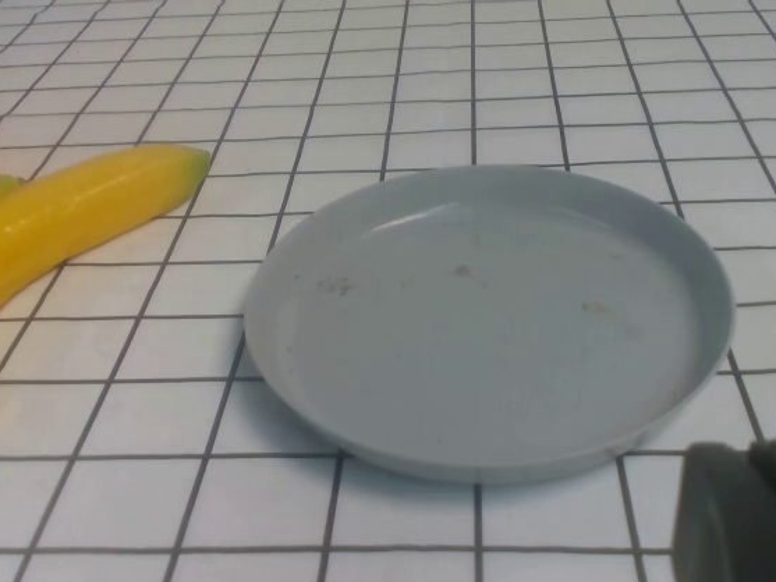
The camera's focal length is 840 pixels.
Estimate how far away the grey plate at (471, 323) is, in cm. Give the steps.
Actual size ≈ 18.3 cm
Opposite edges: (245, 325), (732, 325)
Apparent size = 732 − 245 = 487 px
Distance = focal length × actual size / apparent size = 840 × 18.3 / 487 = 31.6 cm
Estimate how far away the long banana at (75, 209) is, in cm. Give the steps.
Actual size ≈ 3.6 cm
Opposite edges: (54, 174), (97, 244)
Apparent size = √((97 − 54)² + (244 − 174)²) = 82 px
Distance = focal length × actual size / apparent size = 840 × 3.6 / 82 = 36.9 cm
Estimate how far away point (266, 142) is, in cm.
47.6
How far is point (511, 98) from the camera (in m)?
0.498
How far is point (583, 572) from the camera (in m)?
0.256
